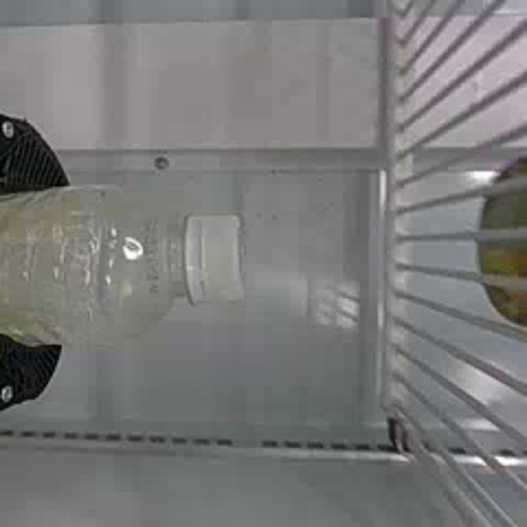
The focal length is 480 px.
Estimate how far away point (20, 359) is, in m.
0.157
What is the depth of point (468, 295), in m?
0.324
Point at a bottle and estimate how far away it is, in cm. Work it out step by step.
Position in the image: (60, 266)
Opposite edges: (32, 194), (32, 343)
Span in pixels = 343 − 194 = 149 px
Actual span ≈ 4.8 cm
Distance from the camera = focal length × actual span ÷ span in pixels = 480 × 4.8 ÷ 149 = 15.5 cm
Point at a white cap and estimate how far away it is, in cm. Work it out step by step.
Position in the image: (211, 231)
Opposite edges: (214, 216), (214, 299)
Span in pixels = 299 − 216 = 83 px
Actual span ≈ 2.8 cm
Distance from the camera = focal length × actual span ÷ span in pixels = 480 × 2.8 ÷ 83 = 16.2 cm
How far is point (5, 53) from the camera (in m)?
0.320
